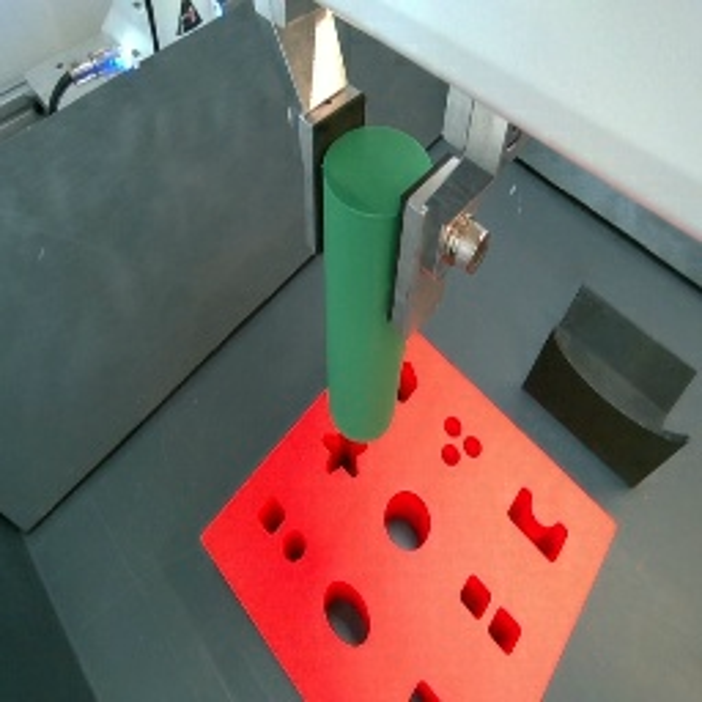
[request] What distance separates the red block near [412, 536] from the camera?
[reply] 36.1cm
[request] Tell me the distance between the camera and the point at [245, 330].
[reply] 46.8cm
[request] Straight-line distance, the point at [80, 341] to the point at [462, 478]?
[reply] 33.9cm
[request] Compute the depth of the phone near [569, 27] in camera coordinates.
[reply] I can't tell, because I don't see any phone.
